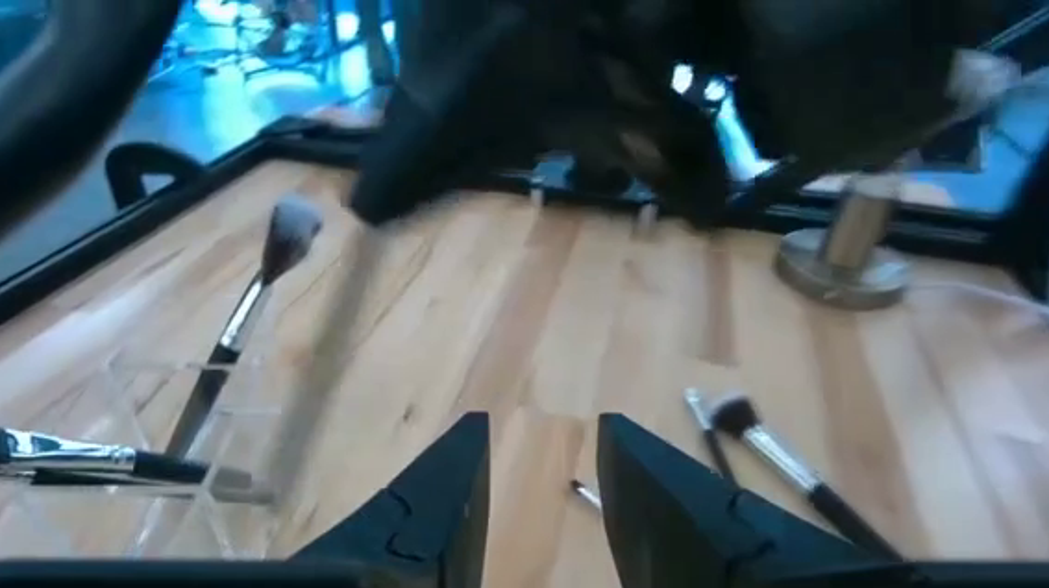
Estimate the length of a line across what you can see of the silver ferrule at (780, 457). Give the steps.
True size ≈ 4.5 cm
Edge pixels: (749, 429), (814, 489)
Apparent size = √((814 − 749)² + (489 − 429)²) = 88 px
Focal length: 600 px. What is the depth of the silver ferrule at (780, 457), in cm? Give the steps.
Depth = focal length × true size / apparent size = 600 × 4.5 / 88 = 30.7 cm
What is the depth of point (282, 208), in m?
0.28
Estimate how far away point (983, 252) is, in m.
0.51
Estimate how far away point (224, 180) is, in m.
0.60
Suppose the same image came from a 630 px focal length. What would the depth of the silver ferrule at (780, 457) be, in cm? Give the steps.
Depth = focal length × true size / apparent size = 630 × 4.5 / 88 = 32.2 cm
